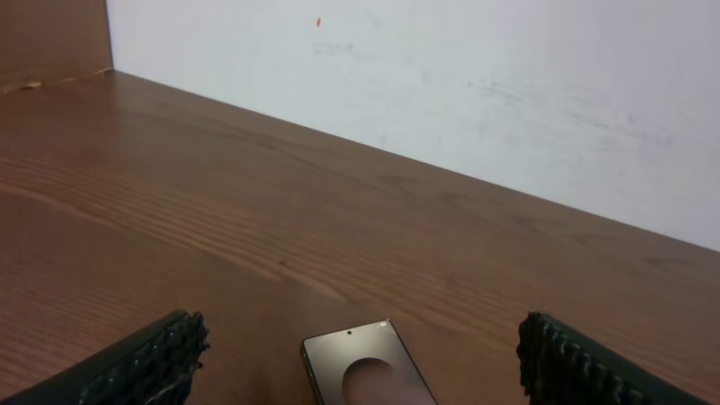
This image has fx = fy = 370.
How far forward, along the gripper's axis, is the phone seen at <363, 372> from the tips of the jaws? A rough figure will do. About 11 centimetres, forward only.
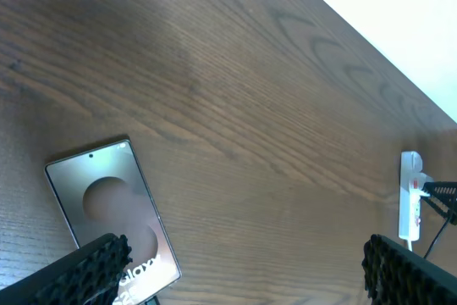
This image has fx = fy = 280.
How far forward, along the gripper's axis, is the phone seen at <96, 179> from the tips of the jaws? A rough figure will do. About 16 centimetres, forward only.
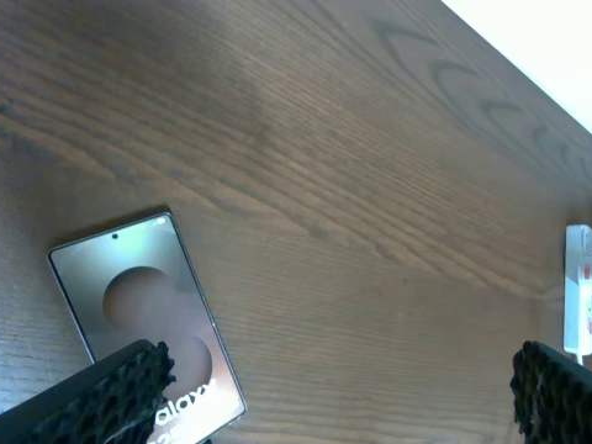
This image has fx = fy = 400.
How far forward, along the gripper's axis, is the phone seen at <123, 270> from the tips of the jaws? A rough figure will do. About 16 centimetres, forward only.
